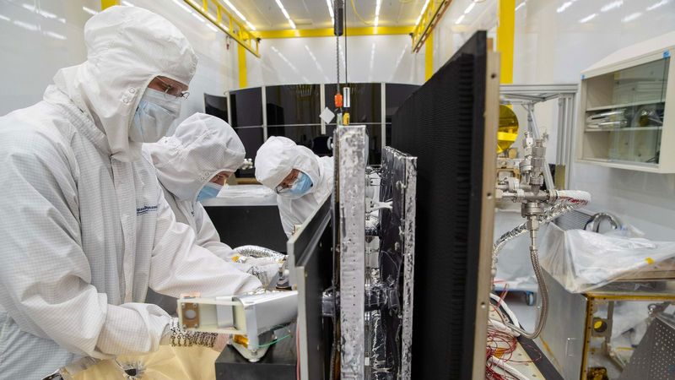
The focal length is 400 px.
If I'm looking through this camera, how far away is the blue face mask at column 153, row 116?
(A) 1.024 m
(B) 0.731 m
Answer: A
If I'm looking through this camera, how far away is the engineer in white cleanroom suit at column 199, row 182?
(A) 1.484 m
(B) 2.775 m
Answer: A
If I'm looking through this camera, how far away is the surface at column 56, row 14?
(A) 2.065 m
(B) 0.430 m
(C) 0.196 m
(D) 0.942 m
Answer: A
If I'm looking through this camera, how far away is the surface at column 127, row 203?
(A) 0.287 m
(B) 0.440 m
(C) 1.033 m
(D) 0.674 m
Answer: C
If I'm looking through this camera, how far away is the surface at column 145, row 100?
(A) 1.004 m
(B) 0.259 m
(C) 0.407 m
(D) 0.639 m
Answer: A
If I'm looking through this camera, how far away is the surface at column 596, row 290?
(A) 0.686 m
(B) 1.193 m
(C) 2.077 m
(D) 3.615 m
Answer: B
